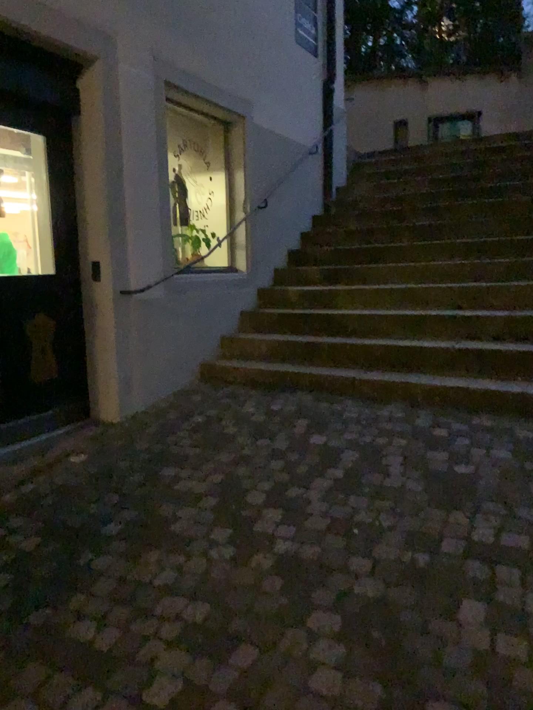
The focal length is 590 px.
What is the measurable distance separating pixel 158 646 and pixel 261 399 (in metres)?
2.16

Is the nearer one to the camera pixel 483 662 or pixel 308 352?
pixel 483 662

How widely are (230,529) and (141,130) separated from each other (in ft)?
8.33

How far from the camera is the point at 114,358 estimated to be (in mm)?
3553

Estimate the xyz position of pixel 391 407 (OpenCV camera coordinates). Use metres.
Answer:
(0.76, 0.36, 3.53)

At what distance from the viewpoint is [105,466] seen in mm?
3082

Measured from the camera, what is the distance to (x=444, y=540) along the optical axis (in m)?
2.15

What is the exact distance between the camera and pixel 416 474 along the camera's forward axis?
8.76ft

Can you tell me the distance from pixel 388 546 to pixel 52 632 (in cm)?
119

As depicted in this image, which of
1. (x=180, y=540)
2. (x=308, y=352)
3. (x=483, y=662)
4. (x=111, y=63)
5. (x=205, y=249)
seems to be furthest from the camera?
(x=205, y=249)

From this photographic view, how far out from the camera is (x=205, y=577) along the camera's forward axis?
6.90 feet

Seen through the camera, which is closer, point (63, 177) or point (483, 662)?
point (483, 662)

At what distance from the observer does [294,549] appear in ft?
7.25

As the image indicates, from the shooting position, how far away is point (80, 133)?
3.42 metres

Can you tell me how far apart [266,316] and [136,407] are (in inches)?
62.5

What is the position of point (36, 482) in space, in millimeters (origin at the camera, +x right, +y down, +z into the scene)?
(-1150, 680, 2951)

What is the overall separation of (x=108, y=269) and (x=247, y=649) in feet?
7.78

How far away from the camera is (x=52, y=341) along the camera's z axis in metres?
3.43

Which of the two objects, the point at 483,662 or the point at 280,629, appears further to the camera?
the point at 280,629

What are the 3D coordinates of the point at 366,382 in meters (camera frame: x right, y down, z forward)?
(0.66, 0.23, 3.83)

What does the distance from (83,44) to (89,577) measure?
275cm

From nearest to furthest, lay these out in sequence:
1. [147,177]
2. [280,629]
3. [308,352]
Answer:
[280,629], [147,177], [308,352]

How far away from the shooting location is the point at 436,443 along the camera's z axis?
2967mm
